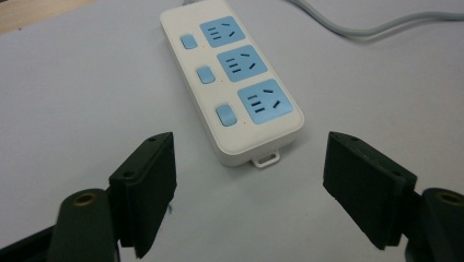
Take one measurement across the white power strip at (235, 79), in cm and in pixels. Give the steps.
Real size ~ 7.1 cm
Edge pixels: (193, 98), (269, 65)
Apparent size = sqrt((269 - 193)**2 + (98 - 65)**2) = 83 px
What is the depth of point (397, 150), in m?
0.202
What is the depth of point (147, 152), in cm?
8.2
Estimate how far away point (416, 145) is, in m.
0.204
